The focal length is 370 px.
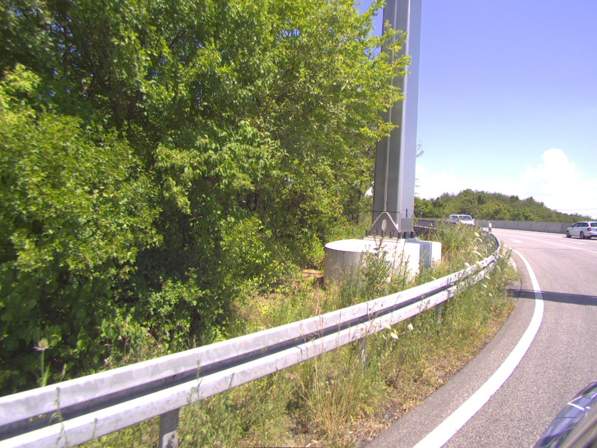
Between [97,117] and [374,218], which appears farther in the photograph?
[374,218]

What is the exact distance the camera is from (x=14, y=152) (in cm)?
243

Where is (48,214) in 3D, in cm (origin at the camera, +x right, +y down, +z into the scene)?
(-180, -7, 259)

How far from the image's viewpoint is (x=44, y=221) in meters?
2.57

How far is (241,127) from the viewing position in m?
4.33

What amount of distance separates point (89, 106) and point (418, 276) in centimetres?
598

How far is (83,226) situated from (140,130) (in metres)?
2.81

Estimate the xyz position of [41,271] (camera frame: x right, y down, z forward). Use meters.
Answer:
(-1.87, 0.33, 2.62)

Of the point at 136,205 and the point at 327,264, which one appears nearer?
the point at 136,205

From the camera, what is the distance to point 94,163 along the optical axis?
124 inches

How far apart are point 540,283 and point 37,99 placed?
1070 centimetres

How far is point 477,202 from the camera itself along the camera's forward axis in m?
80.2

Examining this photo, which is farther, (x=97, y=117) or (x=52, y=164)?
(x=97, y=117)

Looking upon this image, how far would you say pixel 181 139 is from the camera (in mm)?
4136

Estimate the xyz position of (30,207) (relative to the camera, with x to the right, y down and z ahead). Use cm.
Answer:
(-197, -12, 263)

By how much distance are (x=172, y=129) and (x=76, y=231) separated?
310 centimetres

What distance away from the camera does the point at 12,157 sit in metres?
2.41

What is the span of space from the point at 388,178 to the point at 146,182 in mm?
6575

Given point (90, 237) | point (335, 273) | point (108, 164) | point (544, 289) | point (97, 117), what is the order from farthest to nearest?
point (544, 289)
point (335, 273)
point (97, 117)
point (108, 164)
point (90, 237)

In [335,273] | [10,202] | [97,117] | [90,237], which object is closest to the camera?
[10,202]

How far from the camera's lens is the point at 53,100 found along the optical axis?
330cm

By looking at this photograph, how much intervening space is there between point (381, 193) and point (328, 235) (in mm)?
5205

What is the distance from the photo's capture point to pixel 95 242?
9.86ft
